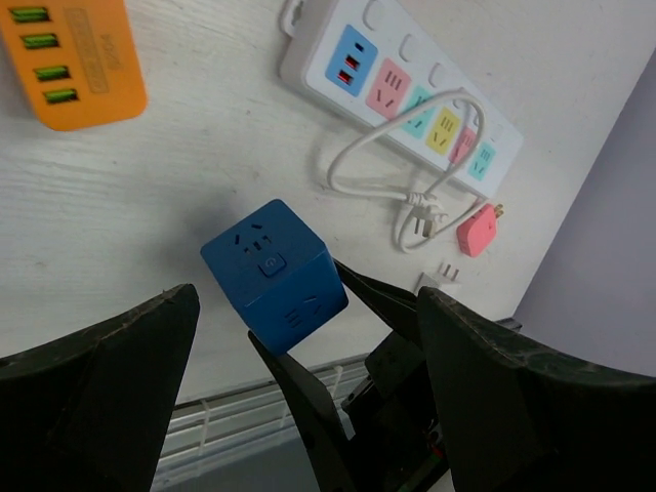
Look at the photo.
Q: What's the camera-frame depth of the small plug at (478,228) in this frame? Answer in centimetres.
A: Roughly 50.0cm.
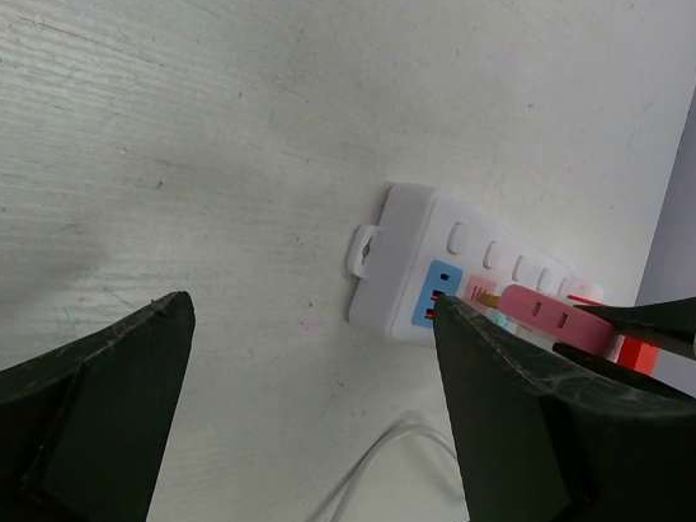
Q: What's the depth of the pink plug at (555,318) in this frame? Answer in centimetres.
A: Roughly 23.8cm.
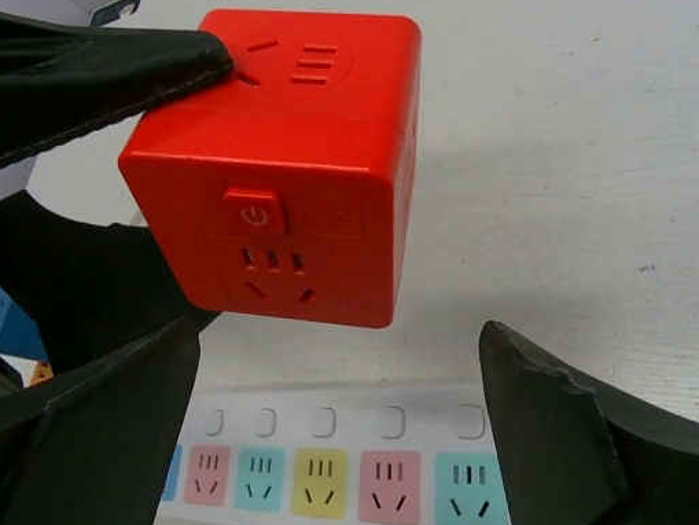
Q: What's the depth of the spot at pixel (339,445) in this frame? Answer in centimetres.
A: Roughly 28.4cm.
